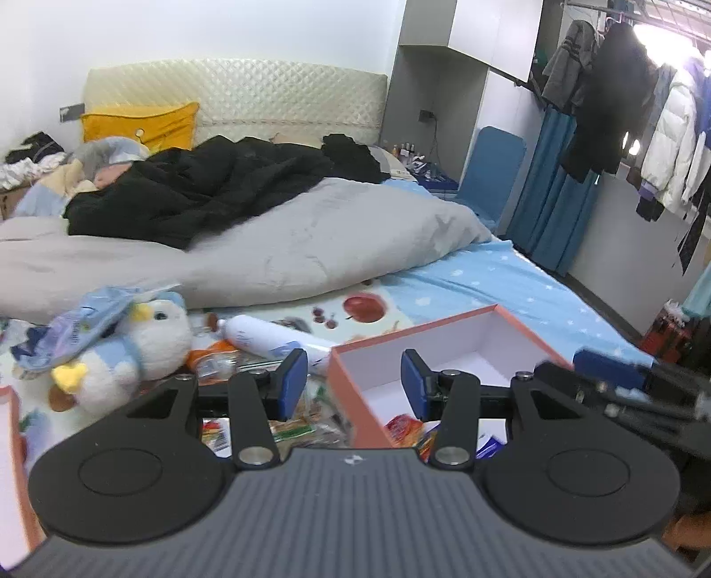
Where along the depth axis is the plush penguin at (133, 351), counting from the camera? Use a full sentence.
The plush penguin at (133, 351) is at a depth of 38.2 centimetres.
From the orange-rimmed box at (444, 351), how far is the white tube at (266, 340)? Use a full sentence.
distance from the orange-rimmed box at (444, 351) to the white tube at (266, 340) is roughly 30.2 centimetres
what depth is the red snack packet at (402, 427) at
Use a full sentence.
The red snack packet at (402, 427) is at a depth of 43.5 centimetres.
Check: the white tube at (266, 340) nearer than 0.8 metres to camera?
yep
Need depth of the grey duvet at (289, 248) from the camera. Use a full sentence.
Looking through the camera, the grey duvet at (289, 248) is about 69.4 centimetres away.
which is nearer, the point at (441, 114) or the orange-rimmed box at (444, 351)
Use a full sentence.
The point at (441, 114) and the orange-rimmed box at (444, 351) differ in depth, and the closer of them is the orange-rimmed box at (444, 351).
